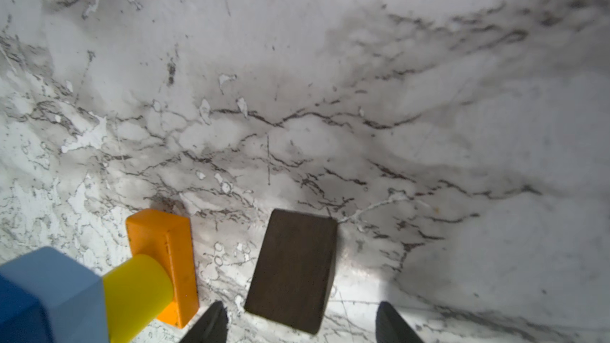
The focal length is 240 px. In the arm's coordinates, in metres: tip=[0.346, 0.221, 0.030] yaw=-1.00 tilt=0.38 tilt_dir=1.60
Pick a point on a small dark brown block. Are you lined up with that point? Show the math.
Small dark brown block: pixel (289, 290)
Spot straight below the gripper: (312, 285)
Gap right in the picture ≈ -0.002 m
Gap up in the picture ≈ 0.013 m (measured in the arm's xy plane; from this camera angle, the point appears below the landing spot)
Picture right, in the arm's axes = (cos(yaw), sin(yaw)) = (cos(-1.00), sin(-1.00)) = (0.540, -0.841)
Picture up, in the arm's axes = (-sin(yaw), cos(yaw)) = (0.841, 0.540)
Move = gap right × picture right + gap up × picture up = -0.002 × (0.540, -0.841) + 0.013 × (0.841, 0.540) = (0.010, 0.009) m
Target = tip + move = (0.346, 0.221) + (0.010, 0.009) = (0.356, 0.230) m
Length of the move = √(0.010² + 0.009²) = 0.013 m
Lined up (within 0.02 m)? 0.013 < 0.02, so yes
